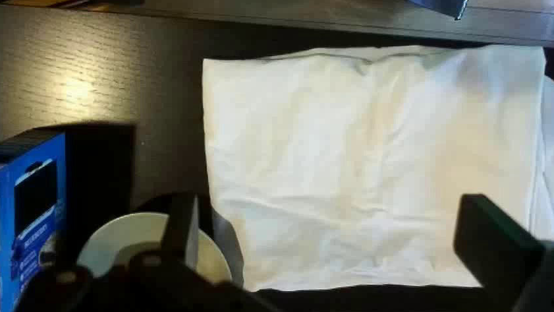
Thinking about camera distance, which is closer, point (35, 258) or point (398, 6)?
point (35, 258)

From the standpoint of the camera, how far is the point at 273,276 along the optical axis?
520 millimetres

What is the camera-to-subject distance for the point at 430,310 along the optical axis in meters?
0.557

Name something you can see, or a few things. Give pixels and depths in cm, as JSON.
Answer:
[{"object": "white cloth", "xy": [373, 171], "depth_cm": 50.5}]

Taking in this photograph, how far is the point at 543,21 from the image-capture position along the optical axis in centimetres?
130.1

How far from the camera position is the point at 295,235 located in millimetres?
520

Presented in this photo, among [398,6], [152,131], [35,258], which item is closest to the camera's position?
[35,258]

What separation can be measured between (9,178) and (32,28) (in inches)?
7.11

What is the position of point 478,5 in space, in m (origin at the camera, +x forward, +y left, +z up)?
(1.289, -0.515, 0.387)

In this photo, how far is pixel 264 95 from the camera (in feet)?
1.586

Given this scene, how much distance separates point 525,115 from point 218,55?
304 millimetres

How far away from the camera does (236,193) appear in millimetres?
515

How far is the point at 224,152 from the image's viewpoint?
508 mm

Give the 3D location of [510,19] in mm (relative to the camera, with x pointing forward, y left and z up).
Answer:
(1299, -598, 352)

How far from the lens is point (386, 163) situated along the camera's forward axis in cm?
50.2

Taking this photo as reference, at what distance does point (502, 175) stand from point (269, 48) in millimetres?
262

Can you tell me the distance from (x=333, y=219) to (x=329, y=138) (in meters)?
0.087

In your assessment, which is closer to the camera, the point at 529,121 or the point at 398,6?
the point at 529,121
